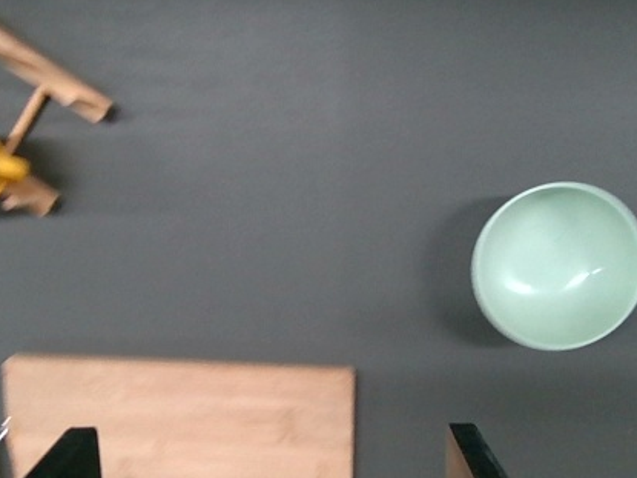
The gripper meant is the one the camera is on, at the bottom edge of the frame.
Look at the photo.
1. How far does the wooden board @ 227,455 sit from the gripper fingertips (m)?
0.422 m.
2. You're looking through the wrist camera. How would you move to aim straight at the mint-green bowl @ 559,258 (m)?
Right: 0.225 m, up: 0.013 m.
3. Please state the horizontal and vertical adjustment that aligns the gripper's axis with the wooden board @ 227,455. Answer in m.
Left: 0.070 m, down: 0.175 m.
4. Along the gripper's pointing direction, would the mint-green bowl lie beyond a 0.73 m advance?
Nope.
